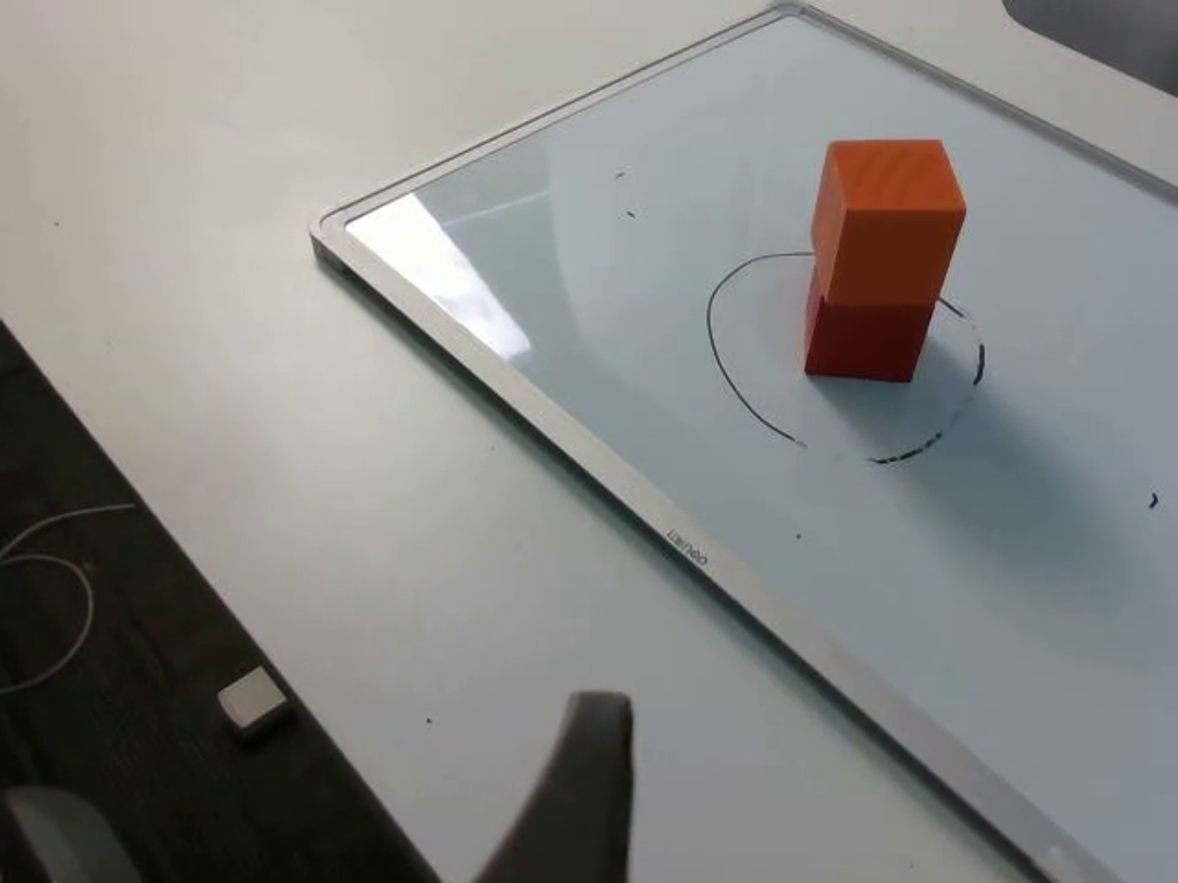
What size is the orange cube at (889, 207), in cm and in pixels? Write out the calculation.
Physical size ≈ 6.9 cm
Opposite edges: (889, 140), (889, 306)
Apparent size = 306 - 140 = 166 px
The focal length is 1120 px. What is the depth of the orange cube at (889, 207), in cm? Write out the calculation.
Depth = focal length × physical size / apparent size = 1120 × 6.9 / 166 = 46.6 cm
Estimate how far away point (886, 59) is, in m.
0.731
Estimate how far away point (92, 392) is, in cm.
52.9
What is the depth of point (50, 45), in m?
0.733
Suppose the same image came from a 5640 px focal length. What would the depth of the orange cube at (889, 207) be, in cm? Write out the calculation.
Depth = focal length × physical size / apparent size = 5640 × 6.9 / 166 = 234.4 cm
